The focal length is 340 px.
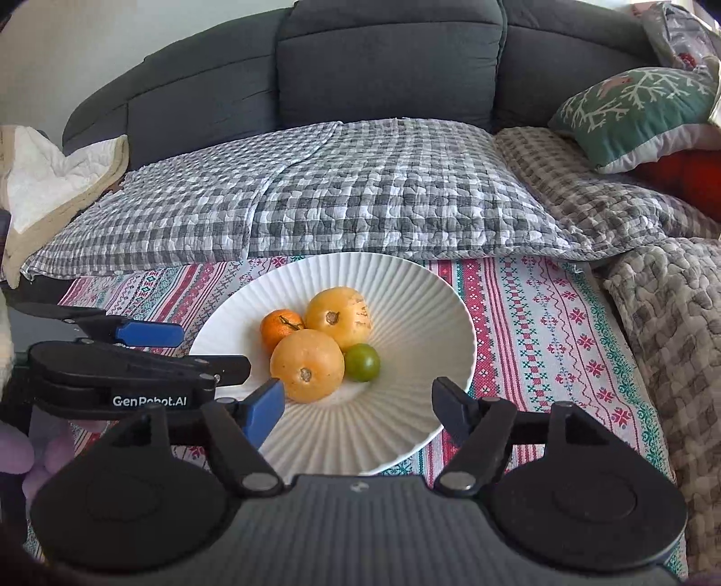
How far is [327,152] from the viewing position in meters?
0.555

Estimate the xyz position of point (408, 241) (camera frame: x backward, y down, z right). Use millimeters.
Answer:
(-342, -67, 52)

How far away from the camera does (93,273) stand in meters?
0.459

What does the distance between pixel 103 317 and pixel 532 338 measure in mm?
324

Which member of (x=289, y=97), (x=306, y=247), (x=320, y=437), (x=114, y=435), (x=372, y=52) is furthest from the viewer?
(x=289, y=97)

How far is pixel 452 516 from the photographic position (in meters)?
0.047

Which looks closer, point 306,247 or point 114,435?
point 114,435

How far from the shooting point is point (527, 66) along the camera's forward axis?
56.4cm

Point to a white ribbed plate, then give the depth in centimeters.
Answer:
(419, 303), 26.2 centimeters

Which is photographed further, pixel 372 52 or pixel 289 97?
pixel 289 97

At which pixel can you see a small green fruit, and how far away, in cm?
(362, 362), 23.4 cm

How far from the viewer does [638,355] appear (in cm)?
21.7

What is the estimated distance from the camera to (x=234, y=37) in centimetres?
71.9

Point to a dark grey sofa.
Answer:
[387,67]

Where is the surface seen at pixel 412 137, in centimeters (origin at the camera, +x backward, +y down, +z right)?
(-58.2, -32.4, 10.5)

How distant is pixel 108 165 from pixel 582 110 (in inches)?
51.73

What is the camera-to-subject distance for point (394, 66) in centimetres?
63.8

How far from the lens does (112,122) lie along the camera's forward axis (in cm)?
84.8

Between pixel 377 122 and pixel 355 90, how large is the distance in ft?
0.390

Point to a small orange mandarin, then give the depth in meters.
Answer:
(279, 324), 0.248 meters

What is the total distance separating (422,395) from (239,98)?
3.057 ft
